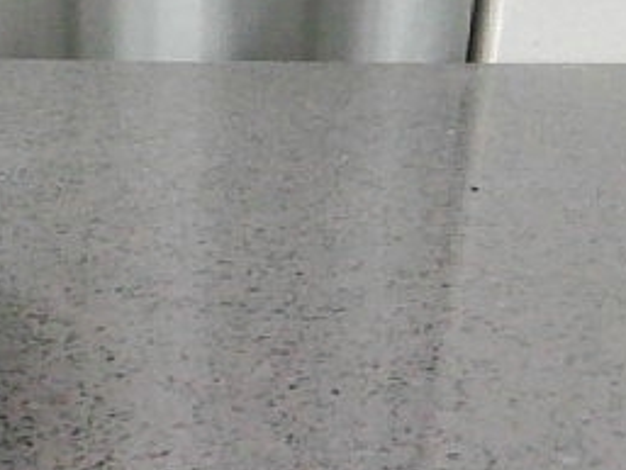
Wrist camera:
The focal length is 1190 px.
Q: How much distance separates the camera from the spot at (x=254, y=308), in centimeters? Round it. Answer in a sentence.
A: In camera coordinates, the spot at (x=254, y=308) has a depth of 36 centimeters.
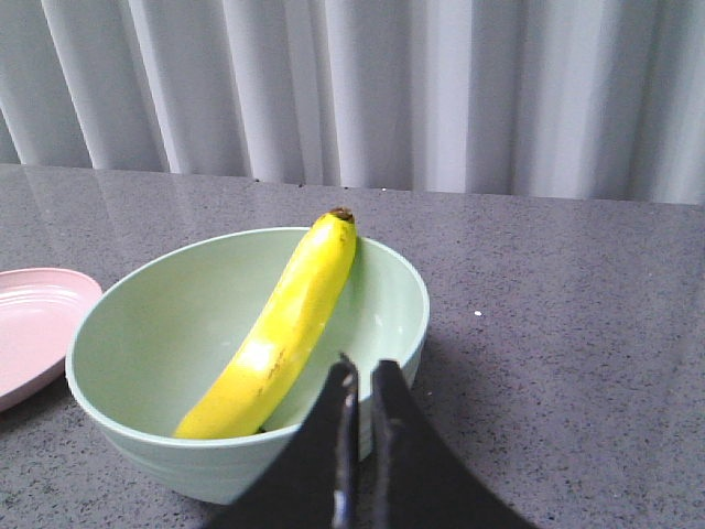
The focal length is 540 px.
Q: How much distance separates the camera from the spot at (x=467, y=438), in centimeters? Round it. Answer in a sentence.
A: In camera coordinates, the spot at (x=467, y=438) has a depth of 33 centimeters.
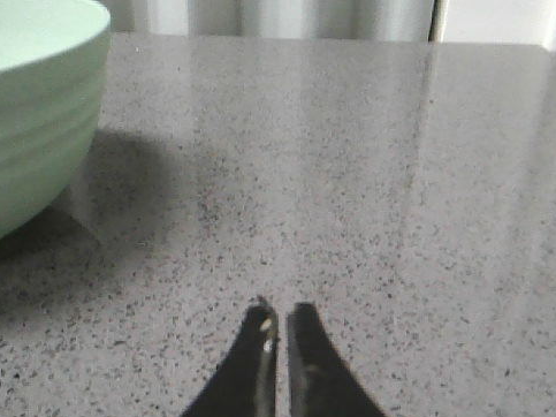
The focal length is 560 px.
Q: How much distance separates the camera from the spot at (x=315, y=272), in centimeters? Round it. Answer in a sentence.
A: In camera coordinates, the spot at (x=315, y=272) has a depth of 25 centimeters.
